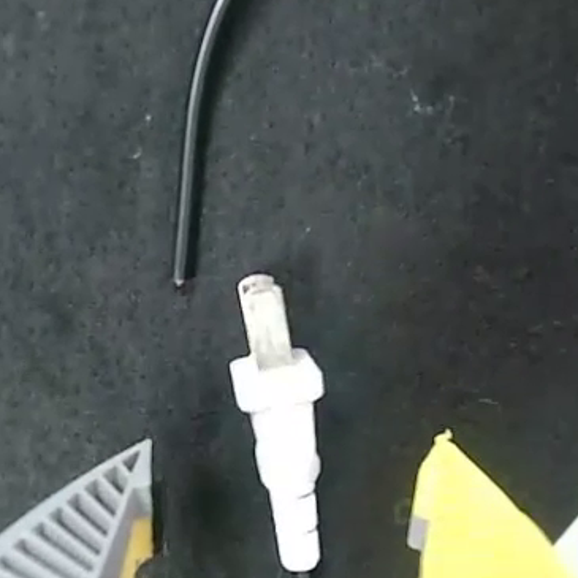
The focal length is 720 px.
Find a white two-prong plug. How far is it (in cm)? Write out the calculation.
Location: (277, 442)
Opposite edges: (251, 276), (319, 550)
Span in the image = √((319 - 251)² + (550 - 276)²) = 282 px
Physical span ≈ 5.5 cm
Distance = focal length × physical span / span in the image = 720 × 5.5 / 282 = 14.0 cm
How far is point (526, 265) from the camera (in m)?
0.141
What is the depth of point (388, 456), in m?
0.142
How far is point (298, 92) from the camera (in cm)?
13.7
